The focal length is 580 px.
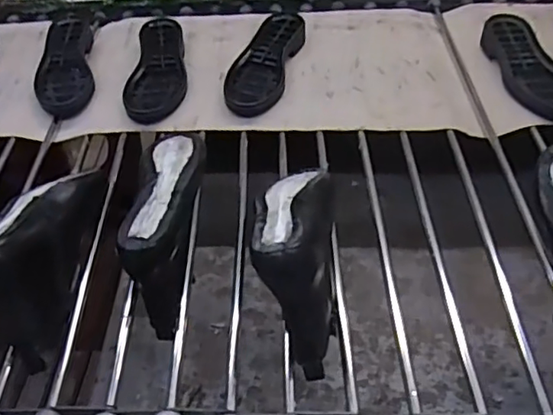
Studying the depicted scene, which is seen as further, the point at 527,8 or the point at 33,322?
the point at 527,8

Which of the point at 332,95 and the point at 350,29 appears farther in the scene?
the point at 350,29

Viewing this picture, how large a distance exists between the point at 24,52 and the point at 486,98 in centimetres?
78.0

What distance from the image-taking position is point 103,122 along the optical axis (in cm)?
88.5

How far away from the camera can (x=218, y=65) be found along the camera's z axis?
968mm

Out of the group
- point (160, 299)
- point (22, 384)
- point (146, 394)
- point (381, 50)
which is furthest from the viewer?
point (381, 50)

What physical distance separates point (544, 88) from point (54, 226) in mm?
717

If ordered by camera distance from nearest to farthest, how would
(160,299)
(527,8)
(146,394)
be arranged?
(160,299) → (146,394) → (527,8)

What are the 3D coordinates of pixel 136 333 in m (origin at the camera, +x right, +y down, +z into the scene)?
(-0.191, 0.171, 0.787)

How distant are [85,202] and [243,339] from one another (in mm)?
280

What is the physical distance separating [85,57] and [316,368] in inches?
27.48

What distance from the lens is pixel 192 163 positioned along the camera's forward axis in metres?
0.692

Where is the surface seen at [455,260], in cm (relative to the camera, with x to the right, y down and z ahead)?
(28.0, 8.4, 92.5)

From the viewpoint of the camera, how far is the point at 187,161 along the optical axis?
0.698m

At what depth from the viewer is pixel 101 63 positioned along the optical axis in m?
0.994

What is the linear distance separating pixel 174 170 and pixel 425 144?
361mm

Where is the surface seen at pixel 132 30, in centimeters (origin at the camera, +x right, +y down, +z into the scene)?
(-26.9, -33.0, 108.2)

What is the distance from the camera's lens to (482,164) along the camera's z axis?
78.8cm

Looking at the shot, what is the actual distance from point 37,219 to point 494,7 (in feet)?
2.947

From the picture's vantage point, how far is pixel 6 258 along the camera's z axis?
0.573 meters

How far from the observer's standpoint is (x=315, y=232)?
59.4 centimetres

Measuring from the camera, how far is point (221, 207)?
90.7 centimetres
